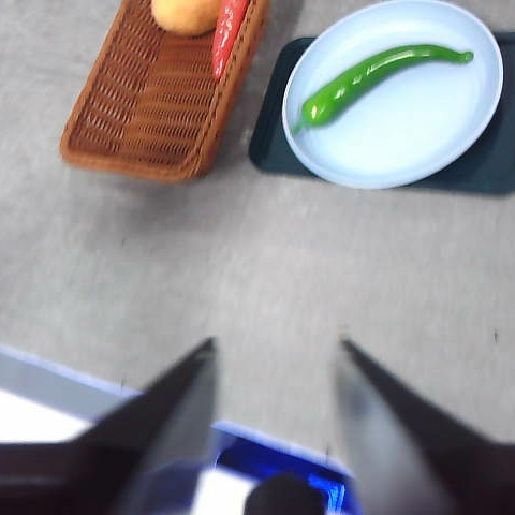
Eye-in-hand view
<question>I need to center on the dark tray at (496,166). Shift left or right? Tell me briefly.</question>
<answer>Right, no doubt.</answer>
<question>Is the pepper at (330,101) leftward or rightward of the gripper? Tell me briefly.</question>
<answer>Right, no doubt.</answer>
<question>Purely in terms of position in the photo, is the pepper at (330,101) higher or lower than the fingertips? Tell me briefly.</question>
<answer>The pepper at (330,101) is higher in the photo.</answer>
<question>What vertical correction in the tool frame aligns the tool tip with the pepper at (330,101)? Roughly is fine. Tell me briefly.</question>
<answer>4 cm up.</answer>
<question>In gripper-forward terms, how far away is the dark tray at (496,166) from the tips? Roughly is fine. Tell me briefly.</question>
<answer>About 29 cm along the axis.</answer>
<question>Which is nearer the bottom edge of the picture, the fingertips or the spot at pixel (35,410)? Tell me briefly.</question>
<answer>The spot at pixel (35,410) is closer to the bottom edge than the fingertips.</answer>
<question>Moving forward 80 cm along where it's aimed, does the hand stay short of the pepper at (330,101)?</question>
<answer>Nope</answer>
